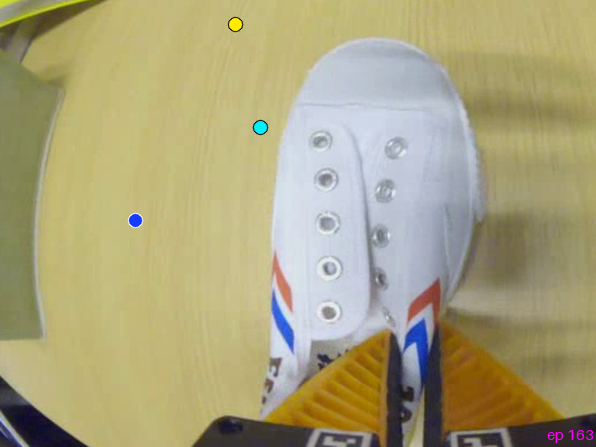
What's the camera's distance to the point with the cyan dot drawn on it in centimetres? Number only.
21.0

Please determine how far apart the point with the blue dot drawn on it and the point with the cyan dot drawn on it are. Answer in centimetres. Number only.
11.0

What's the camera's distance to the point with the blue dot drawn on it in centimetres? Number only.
23.1

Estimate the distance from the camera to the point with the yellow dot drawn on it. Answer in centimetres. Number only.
23.5

